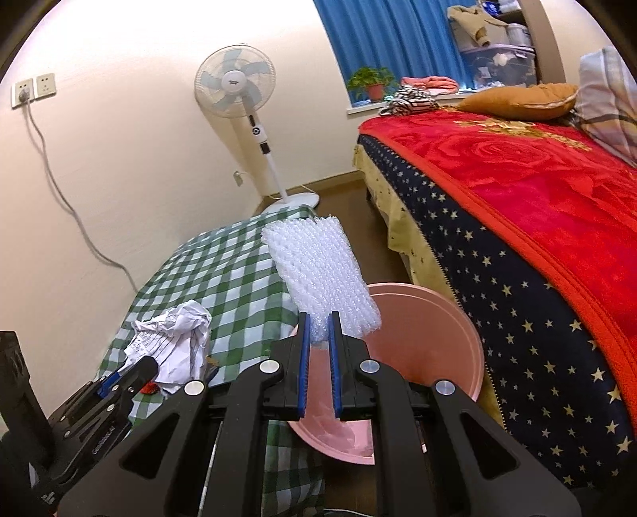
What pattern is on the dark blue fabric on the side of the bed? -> small pale stars
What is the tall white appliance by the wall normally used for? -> blowing air to cool people
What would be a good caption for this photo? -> A robot gripper holds bubble wrap near a pink tub in a bedroom.
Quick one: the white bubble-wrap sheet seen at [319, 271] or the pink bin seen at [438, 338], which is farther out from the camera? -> The pink bin
